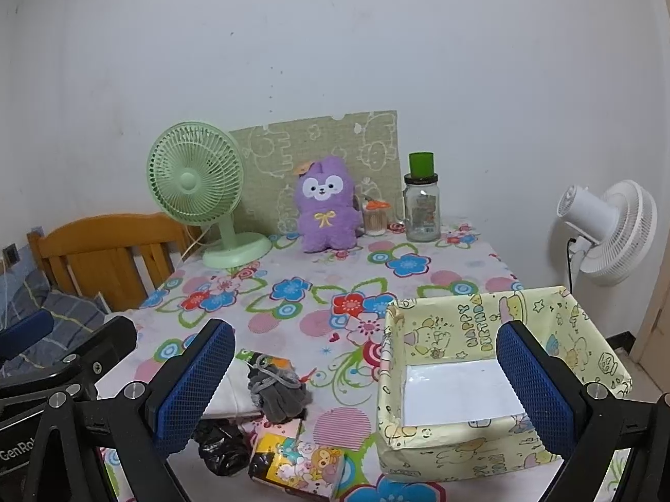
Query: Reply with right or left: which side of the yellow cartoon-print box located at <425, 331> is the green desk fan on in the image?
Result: Left
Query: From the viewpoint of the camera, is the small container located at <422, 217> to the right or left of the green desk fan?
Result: Right
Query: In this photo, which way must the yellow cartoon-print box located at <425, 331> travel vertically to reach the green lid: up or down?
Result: Up
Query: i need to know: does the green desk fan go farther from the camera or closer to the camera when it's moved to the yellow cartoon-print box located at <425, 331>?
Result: Closer
